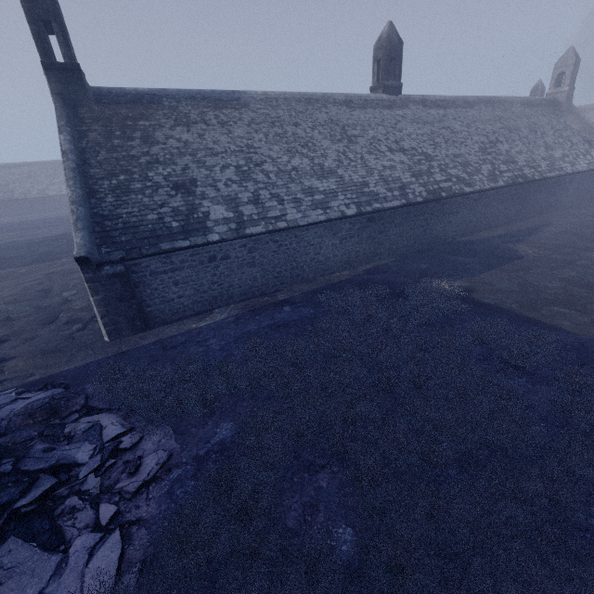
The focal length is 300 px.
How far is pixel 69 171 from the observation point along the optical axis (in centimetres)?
1097

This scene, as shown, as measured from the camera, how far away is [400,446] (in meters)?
5.84

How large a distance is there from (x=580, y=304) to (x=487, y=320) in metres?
4.42

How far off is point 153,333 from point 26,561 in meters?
7.27

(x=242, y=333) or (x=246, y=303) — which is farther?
(x=246, y=303)

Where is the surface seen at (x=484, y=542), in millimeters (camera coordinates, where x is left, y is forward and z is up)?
(-2666, 4234, -3500)

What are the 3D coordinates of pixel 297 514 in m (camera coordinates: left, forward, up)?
(-0.01, 5.10, -3.74)

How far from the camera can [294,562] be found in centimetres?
421

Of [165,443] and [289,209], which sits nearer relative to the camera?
[165,443]

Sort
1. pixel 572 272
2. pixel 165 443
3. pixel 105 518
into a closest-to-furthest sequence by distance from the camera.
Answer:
1. pixel 105 518
2. pixel 165 443
3. pixel 572 272

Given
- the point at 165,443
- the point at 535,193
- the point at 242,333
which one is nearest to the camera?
the point at 165,443

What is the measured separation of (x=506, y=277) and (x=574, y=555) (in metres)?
11.5

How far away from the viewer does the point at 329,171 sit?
15375mm

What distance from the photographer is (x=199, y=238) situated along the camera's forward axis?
11.5 m

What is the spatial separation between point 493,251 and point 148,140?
18.3m

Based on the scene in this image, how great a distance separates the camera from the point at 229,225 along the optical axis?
40.0ft

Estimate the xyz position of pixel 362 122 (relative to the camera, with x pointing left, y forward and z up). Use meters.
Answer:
(-4.07, 18.47, 10.82)

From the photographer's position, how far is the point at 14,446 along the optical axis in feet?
20.8

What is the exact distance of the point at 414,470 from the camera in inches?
215

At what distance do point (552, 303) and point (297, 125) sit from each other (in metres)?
14.5

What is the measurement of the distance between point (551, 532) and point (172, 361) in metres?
9.43

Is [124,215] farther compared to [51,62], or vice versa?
[51,62]

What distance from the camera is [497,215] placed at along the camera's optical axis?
20.7 m
